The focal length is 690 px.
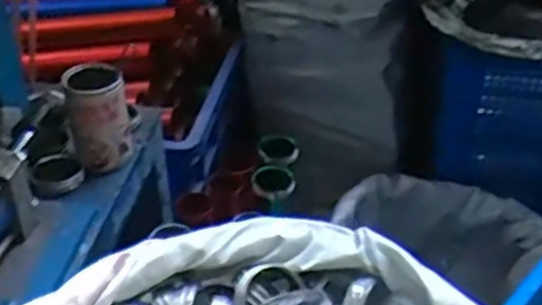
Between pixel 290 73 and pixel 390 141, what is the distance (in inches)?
8.21

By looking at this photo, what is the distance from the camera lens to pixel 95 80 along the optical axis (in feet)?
2.578

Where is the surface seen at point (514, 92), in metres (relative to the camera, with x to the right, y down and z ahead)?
(0.363, -0.089, 1.008)

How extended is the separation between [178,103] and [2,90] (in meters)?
0.393

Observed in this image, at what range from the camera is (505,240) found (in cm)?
112.3

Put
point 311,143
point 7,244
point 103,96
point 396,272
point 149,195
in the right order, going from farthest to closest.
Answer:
point 311,143, point 149,195, point 103,96, point 7,244, point 396,272

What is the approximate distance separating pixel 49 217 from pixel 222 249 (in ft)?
0.893

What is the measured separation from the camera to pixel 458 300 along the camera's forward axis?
481mm

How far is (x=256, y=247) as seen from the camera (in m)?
0.540

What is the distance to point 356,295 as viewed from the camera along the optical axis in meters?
0.518

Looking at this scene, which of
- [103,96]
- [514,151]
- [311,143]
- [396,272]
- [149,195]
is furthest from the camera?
[311,143]

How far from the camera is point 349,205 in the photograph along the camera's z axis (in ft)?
3.650

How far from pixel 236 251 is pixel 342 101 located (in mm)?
672

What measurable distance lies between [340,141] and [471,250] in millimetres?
292

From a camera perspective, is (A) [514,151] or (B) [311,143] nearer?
(A) [514,151]

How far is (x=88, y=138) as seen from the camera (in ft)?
2.560

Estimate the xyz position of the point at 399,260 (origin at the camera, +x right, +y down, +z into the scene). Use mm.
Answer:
(96, 81, 515)

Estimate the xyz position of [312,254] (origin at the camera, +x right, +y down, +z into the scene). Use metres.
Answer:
(0.032, 0.078, 0.537)

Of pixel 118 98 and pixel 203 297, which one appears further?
pixel 118 98

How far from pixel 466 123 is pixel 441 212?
162 millimetres

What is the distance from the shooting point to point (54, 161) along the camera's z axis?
79.7 cm

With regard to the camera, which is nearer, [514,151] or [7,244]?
[7,244]

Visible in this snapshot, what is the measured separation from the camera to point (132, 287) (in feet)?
1.681
